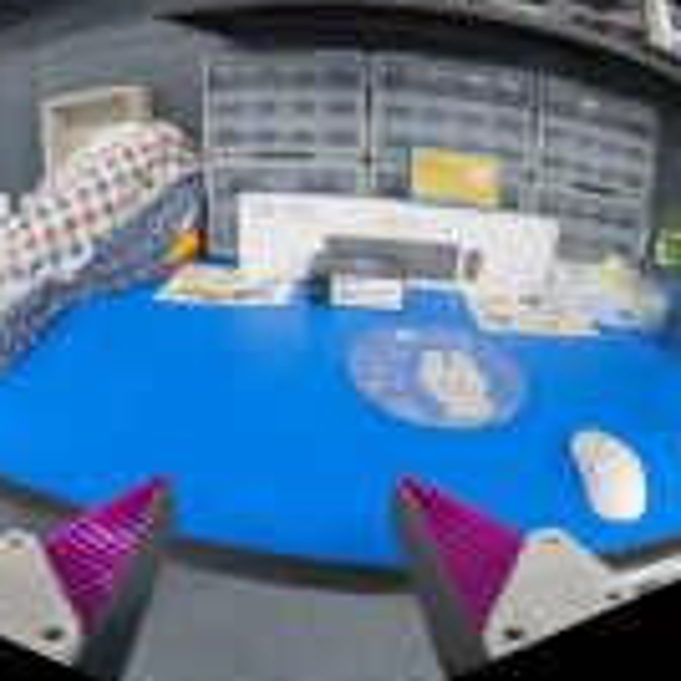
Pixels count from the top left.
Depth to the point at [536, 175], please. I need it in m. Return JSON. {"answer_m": 0.679}
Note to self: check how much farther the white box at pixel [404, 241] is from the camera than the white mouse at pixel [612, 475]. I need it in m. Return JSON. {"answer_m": 0.367}
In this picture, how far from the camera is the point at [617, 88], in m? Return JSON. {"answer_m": 0.702}
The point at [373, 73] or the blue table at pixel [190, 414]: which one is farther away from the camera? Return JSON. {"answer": "point at [373, 73]"}
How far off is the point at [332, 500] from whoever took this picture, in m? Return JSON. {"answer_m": 0.336}
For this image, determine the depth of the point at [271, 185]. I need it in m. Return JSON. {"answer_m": 0.726}
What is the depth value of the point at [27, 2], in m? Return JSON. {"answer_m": 0.663}
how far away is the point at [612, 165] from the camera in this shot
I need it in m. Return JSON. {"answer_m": 0.654}
